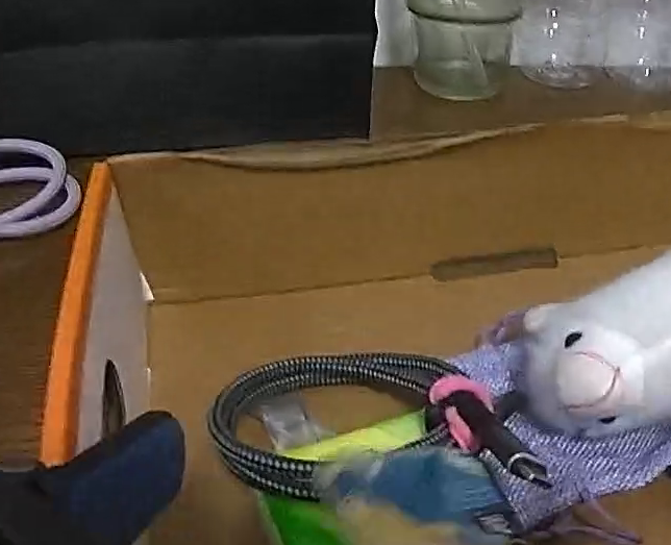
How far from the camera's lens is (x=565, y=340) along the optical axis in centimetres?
23.5

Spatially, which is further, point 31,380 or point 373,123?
point 373,123

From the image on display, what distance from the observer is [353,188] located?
0.311m

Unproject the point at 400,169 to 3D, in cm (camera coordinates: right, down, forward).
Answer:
(2.6, -4.1, 30.9)

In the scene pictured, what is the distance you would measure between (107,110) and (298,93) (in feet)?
0.361

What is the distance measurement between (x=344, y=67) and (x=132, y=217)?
174 mm

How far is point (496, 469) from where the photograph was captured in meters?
0.203

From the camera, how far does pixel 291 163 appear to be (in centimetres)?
29.8

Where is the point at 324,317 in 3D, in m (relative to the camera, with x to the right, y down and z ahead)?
(-0.005, 0.019, 0.324)

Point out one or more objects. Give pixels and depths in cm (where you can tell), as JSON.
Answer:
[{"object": "glass", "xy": [458, 8]}, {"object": "purple cloth", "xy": [604, 446], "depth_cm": 23.7}, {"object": "coiled braided cable", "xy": [313, 374]}, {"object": "green packet", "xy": [323, 540], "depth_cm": 21.5}]

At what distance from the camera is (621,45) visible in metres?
0.489

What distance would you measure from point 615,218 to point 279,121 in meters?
0.199

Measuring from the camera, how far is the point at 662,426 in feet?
0.763

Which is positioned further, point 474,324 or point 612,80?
point 612,80

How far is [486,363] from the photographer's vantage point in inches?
10.48

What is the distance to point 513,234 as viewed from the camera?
1.108 feet

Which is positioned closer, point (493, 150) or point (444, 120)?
point (493, 150)

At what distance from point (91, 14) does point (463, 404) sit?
297 mm
